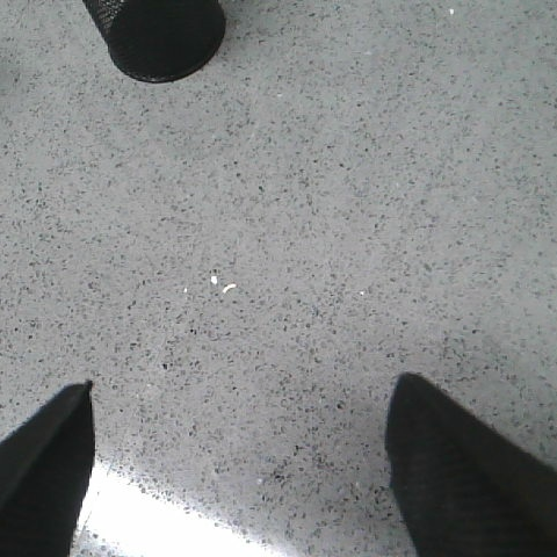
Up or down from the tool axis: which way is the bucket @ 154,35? It's up in the gripper's frame.
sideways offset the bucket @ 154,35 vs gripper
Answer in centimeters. Should be 5.4cm left.
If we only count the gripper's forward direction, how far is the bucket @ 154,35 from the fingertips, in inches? Around 11.6in forward.
